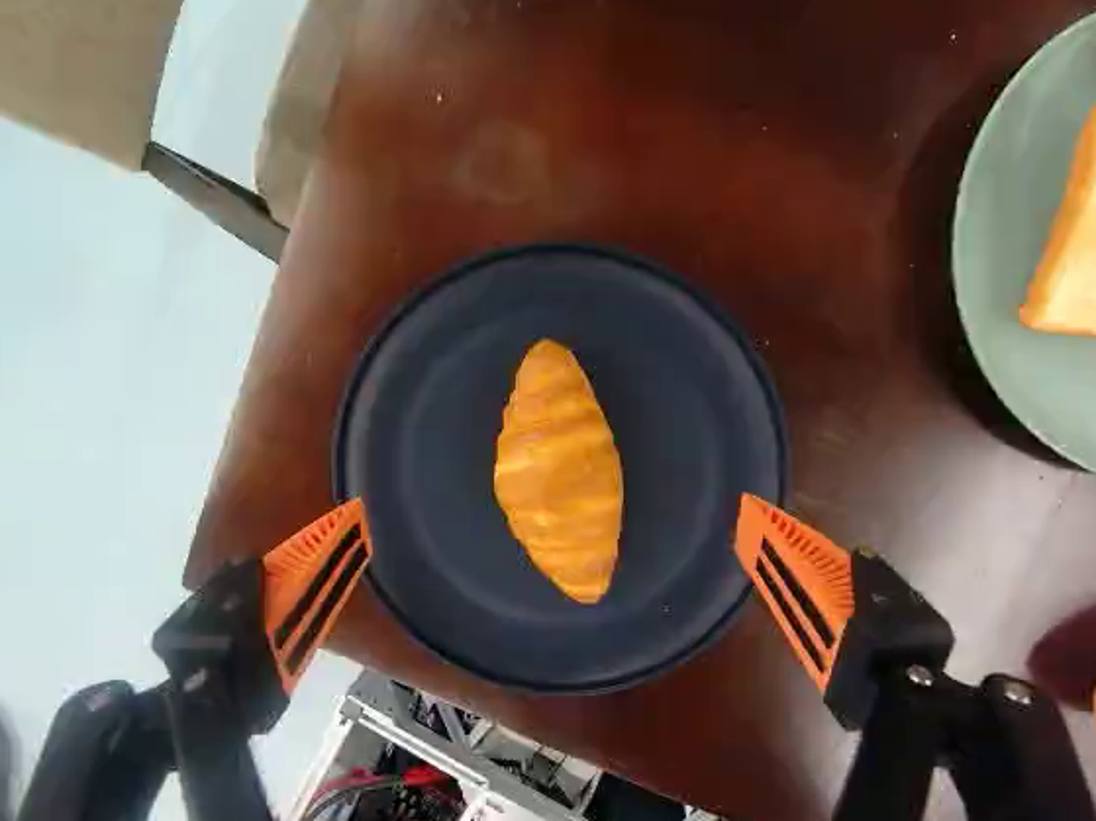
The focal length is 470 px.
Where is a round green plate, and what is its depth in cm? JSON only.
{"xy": [1004, 281], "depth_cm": 24.0}
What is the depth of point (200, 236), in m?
1.024
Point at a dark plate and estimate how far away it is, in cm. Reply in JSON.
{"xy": [661, 622], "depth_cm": 27.1}
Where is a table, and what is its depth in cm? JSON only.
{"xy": [593, 87], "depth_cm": 25.9}
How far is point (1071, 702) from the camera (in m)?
0.265
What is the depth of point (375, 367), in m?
0.269
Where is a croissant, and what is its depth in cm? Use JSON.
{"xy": [557, 475], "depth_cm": 23.1}
